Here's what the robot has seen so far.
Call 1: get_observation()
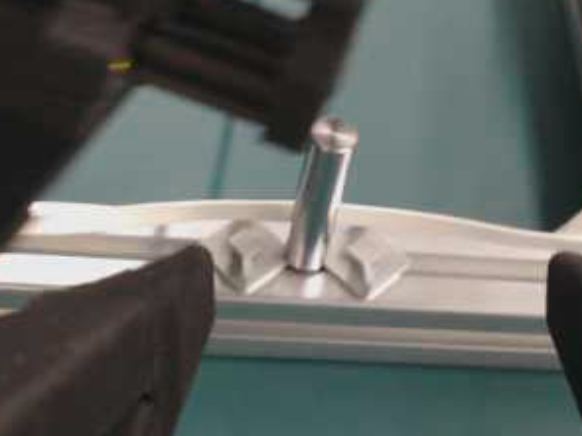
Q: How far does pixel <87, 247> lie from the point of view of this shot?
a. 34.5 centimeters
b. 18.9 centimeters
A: a
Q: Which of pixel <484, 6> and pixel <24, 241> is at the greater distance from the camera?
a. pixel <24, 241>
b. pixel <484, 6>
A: b
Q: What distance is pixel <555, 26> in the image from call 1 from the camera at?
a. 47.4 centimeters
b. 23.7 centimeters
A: a
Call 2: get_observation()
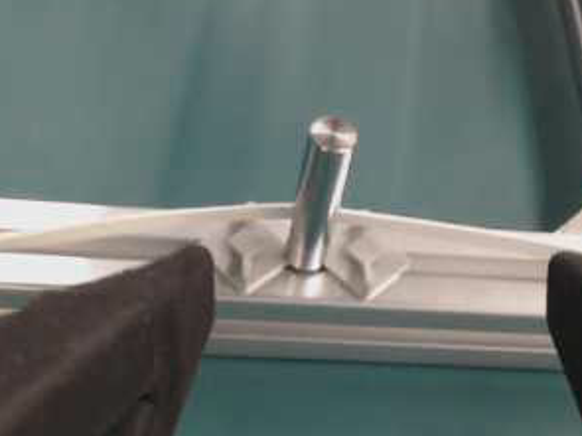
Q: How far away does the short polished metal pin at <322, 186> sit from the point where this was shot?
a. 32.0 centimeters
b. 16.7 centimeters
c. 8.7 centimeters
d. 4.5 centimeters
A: a
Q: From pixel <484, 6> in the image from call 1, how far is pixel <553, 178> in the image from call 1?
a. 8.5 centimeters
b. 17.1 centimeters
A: a
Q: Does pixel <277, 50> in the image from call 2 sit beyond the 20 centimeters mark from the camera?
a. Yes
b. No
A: a
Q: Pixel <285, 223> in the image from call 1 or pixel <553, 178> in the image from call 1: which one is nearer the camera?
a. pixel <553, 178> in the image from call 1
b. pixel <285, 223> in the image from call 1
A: b
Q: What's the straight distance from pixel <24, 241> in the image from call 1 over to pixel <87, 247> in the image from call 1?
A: 1.7 centimeters
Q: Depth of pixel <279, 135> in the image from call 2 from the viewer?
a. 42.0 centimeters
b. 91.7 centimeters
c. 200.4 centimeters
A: a
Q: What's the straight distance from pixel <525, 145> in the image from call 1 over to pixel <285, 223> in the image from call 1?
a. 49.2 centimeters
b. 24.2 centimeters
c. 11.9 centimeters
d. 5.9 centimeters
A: c
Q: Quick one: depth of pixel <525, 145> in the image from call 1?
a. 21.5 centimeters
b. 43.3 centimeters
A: b
